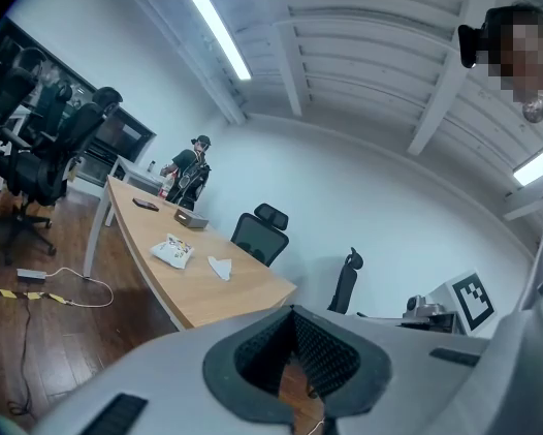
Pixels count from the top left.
The spot at pixel (388, 260) and the spot at pixel (279, 155) differ in depth, and the closer of them is the spot at pixel (388, 260).
The spot at pixel (221, 261) appears at a camera distance of 0.6 m.
Comparing the spot at pixel (216, 252) with the spot at pixel (186, 312), the object at greater depth is the spot at pixel (216, 252).
The spot at pixel (375, 250) lies at roughly 1.4 m from the camera.
